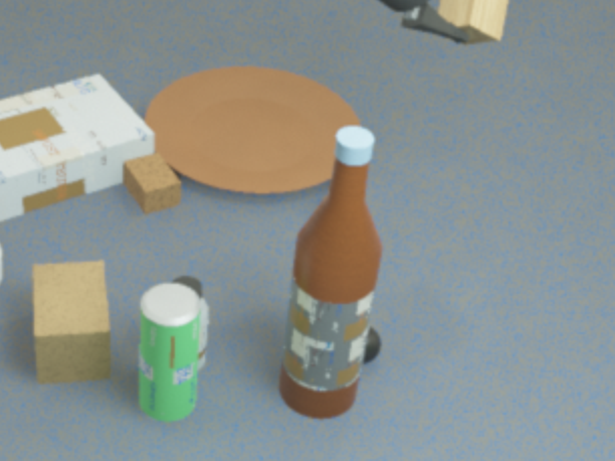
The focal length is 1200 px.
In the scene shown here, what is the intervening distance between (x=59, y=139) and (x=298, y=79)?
36.2 cm

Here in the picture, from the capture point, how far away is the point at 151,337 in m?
1.052

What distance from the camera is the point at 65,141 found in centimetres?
134.4

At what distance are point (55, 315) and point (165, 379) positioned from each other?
129mm

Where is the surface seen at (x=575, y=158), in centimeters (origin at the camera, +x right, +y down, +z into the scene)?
(33.4, -9.0, 151.6)

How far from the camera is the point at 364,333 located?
1.098 meters

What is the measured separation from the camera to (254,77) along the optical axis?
1.566 metres

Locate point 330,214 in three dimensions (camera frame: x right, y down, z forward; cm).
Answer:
(1.9, -1.4, 101.6)

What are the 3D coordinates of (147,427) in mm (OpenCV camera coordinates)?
(-149, 183, 1115)

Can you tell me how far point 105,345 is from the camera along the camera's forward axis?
44.25 inches

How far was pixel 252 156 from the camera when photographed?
4.751ft

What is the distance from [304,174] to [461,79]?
1.087 feet

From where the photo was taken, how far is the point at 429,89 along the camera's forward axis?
5.269 ft

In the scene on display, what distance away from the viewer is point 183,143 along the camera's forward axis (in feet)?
4.746

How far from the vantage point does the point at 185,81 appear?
1539 mm
